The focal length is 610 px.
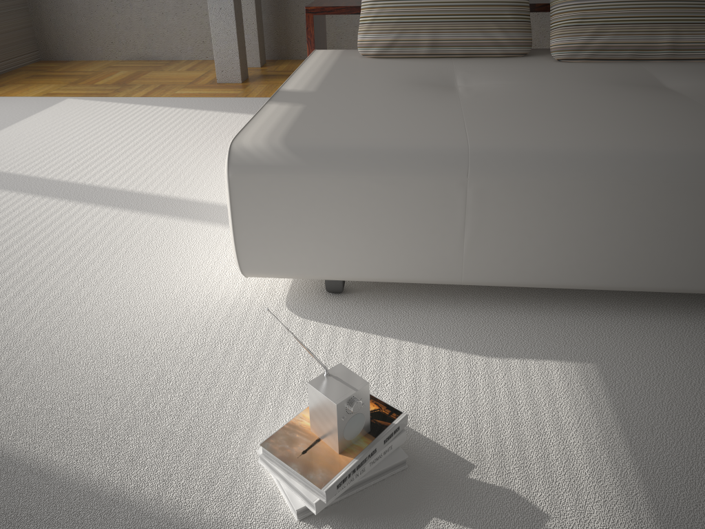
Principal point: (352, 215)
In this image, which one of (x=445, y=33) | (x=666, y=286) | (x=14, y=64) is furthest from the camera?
(x=14, y=64)

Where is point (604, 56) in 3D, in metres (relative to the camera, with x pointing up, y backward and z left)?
(0.67, -2.58, -1.07)

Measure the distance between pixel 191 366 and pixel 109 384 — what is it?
0.21 m

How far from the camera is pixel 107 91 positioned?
4608mm

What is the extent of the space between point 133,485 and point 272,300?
2.42 ft

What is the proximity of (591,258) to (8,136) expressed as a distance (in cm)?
336

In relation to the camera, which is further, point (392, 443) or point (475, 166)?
point (475, 166)

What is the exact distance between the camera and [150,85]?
15.6 feet

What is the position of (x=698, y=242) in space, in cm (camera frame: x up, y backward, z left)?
(-7, -165, -94)

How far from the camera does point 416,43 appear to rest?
273cm

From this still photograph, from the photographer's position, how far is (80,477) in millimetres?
1315

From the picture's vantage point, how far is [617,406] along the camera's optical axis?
4.82ft

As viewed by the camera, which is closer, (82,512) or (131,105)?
(82,512)

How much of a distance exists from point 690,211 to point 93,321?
1730 mm

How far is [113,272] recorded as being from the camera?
2117 mm

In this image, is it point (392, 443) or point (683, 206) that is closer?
point (392, 443)

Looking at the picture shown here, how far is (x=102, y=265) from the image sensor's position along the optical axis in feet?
7.10

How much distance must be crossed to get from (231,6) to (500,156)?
3.42 m

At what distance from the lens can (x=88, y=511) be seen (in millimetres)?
1238

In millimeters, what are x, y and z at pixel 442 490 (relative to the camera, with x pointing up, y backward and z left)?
(-569, -1261, -186)

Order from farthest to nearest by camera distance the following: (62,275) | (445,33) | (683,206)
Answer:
(445,33) → (62,275) → (683,206)

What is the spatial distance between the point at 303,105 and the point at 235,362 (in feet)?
2.93

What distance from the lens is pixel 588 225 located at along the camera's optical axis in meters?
1.66
